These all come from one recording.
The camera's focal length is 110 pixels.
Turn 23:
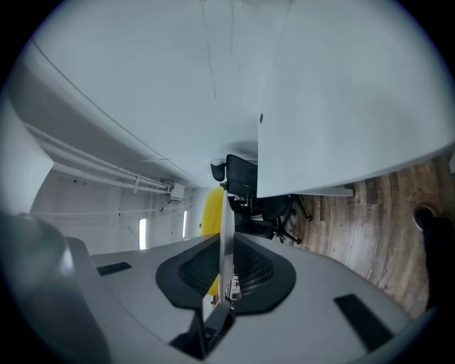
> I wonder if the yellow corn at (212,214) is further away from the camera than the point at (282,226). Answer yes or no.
no
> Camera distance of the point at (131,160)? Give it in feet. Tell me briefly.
Somewhere near 6.6 feet.
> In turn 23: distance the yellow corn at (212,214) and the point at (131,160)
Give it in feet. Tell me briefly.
Around 10.0 feet, point to point.
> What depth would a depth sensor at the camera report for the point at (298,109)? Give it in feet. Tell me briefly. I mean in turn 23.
0.8 feet from the camera.
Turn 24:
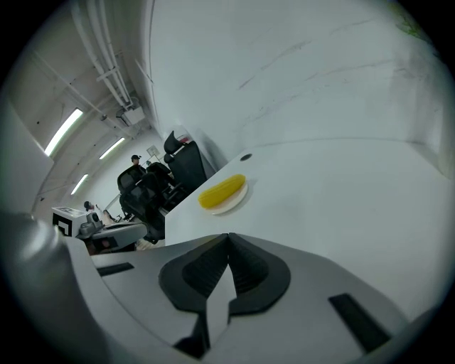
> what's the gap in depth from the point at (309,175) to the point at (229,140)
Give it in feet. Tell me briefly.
Estimated 1.9 feet.
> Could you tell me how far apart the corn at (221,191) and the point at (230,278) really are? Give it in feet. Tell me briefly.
I get 0.7 feet.
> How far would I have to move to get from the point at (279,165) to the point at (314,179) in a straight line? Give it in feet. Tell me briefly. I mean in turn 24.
I get 0.5 feet.
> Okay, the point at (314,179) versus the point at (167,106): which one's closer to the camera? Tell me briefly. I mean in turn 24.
The point at (314,179), by the look of it.
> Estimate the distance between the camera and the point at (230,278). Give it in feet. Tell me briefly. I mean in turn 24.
Somewhere near 0.5 feet.
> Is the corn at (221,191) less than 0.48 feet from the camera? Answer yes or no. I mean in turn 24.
no
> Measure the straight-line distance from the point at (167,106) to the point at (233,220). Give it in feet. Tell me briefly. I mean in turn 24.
Around 6.2 feet, point to point.
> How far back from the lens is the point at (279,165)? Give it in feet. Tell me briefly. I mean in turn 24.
I'd say 1.1 feet.
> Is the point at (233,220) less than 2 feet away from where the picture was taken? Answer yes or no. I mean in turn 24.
yes
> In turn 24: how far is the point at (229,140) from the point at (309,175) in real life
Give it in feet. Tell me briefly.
They're about 2.2 feet apart.
